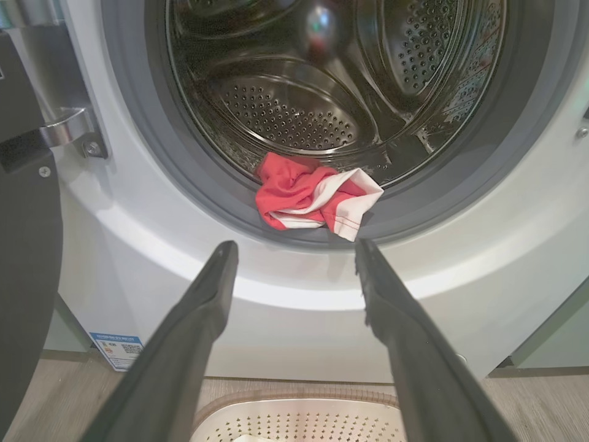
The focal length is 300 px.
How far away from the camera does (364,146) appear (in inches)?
24.78

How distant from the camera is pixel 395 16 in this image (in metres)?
0.484

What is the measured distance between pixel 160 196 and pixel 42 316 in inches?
5.16

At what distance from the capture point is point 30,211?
20.5cm

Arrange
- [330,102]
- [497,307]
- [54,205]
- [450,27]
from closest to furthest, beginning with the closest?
1. [54,205]
2. [497,307]
3. [450,27]
4. [330,102]

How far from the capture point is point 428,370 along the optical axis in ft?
0.207

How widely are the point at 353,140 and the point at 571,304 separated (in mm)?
440

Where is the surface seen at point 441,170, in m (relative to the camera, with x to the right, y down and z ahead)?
(0.146, -0.050, 0.295)

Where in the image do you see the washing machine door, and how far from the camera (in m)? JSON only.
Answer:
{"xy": [6, 245], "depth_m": 0.192}

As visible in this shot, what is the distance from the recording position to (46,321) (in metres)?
0.246

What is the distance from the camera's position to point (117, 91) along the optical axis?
0.732 feet

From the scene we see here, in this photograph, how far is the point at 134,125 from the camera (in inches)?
9.46

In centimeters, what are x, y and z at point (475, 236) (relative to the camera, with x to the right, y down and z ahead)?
(18.7, 1.6, 30.5)

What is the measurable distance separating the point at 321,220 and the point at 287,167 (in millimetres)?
68

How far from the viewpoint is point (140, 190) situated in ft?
0.927

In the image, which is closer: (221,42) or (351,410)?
(351,410)

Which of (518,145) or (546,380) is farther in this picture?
(546,380)

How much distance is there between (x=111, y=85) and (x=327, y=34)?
43.9 cm
